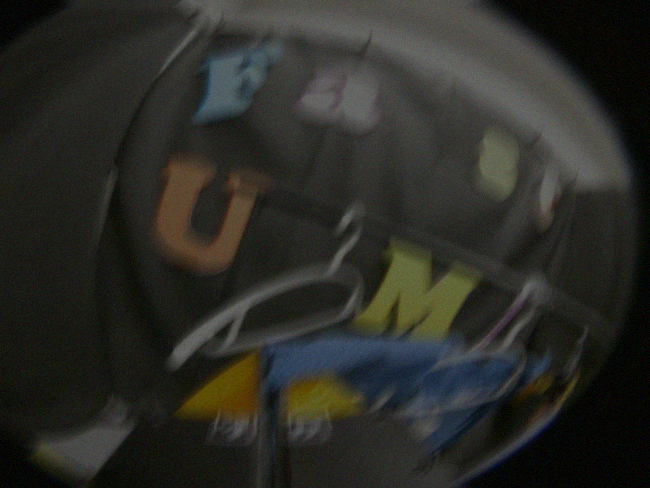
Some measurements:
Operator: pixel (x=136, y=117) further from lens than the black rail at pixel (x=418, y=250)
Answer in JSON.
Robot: {"estimate": true}
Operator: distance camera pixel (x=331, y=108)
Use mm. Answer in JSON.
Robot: {"estimate_mm": 545}
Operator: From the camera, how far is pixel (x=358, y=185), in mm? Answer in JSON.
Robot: {"estimate_mm": 571}
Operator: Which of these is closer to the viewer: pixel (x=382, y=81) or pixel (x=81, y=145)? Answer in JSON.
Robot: {"estimate": "pixel (x=81, y=145)"}
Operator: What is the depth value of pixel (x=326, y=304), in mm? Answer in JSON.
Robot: {"estimate_mm": 607}
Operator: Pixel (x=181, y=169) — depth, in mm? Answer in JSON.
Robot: {"estimate_mm": 511}
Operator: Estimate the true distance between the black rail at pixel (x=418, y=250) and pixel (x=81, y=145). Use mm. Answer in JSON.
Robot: {"estimate_mm": 716}
